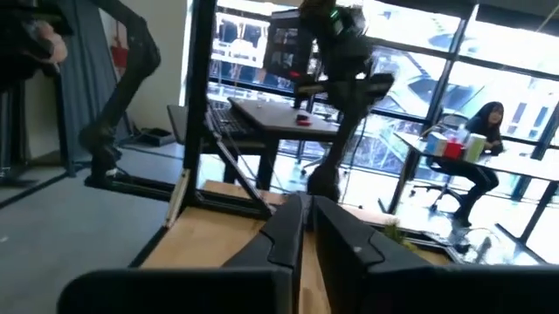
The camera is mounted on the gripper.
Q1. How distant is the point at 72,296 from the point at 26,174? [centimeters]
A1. 319.0 cm

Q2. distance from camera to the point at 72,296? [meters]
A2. 0.035 m

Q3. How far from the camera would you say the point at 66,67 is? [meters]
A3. 2.500 m

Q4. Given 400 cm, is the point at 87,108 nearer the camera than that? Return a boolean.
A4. true

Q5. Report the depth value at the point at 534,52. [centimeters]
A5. 353.8 cm

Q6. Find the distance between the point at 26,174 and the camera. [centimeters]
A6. 237.0 cm

